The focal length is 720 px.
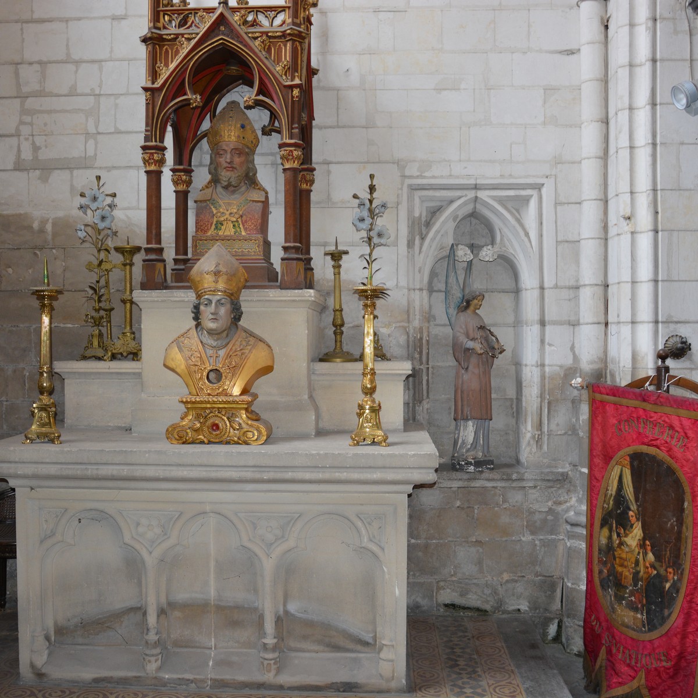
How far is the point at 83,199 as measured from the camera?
5.16 metres

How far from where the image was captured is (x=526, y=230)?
5277 mm

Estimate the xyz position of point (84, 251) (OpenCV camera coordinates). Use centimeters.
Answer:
(-196, -72, 536)

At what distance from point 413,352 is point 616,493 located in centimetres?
179

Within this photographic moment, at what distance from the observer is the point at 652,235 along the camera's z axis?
4461 millimetres

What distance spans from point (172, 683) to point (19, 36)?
4602mm

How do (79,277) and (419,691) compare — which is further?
(79,277)

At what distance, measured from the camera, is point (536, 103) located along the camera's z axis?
17.0ft

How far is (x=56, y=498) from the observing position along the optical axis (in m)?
3.86

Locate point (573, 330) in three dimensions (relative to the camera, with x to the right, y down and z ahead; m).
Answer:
(1.60, -0.14, 5.18)

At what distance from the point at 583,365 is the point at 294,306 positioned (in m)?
2.11

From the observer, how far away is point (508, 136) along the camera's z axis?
5.17m

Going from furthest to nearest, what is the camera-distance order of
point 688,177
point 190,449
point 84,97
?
point 84,97 > point 688,177 > point 190,449

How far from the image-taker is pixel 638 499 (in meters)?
3.78

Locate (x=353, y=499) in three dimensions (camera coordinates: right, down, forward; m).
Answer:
(0.02, 0.78, 3.76)

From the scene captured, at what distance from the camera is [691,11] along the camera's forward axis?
4477mm

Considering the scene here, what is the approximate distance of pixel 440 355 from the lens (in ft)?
18.2

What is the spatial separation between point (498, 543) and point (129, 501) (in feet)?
8.67

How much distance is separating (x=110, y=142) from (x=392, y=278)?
230 cm

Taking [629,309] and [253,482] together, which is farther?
[629,309]

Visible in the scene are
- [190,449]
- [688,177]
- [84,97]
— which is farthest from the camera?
[84,97]

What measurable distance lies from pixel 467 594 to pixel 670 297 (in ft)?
8.04

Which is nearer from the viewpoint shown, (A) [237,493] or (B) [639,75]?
(A) [237,493]
